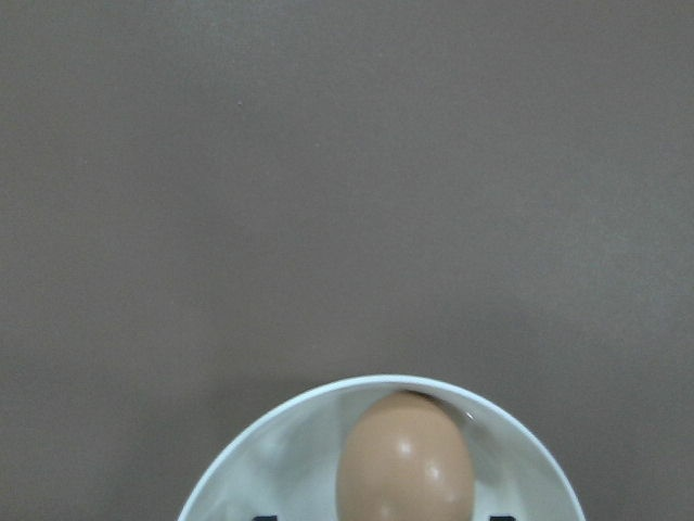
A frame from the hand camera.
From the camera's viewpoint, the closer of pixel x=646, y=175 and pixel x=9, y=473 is pixel x=9, y=473.
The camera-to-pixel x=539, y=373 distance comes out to 0.190 m.
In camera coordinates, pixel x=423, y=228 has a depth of 0.189 m.
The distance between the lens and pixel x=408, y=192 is 0.189 m.
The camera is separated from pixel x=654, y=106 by 0.201 m.
